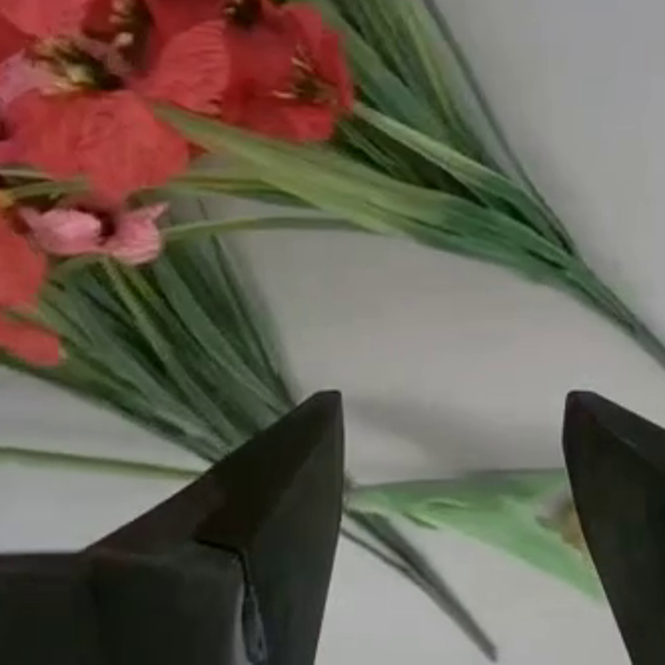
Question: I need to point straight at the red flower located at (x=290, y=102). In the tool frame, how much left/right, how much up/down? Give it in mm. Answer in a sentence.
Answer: Aligning the claw with the red flower located at (x=290, y=102) in the gripper's own frame takes 33 millimeters to the left and 50 millimeters up.

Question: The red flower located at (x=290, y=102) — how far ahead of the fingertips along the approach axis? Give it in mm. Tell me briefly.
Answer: 48 millimeters ahead.

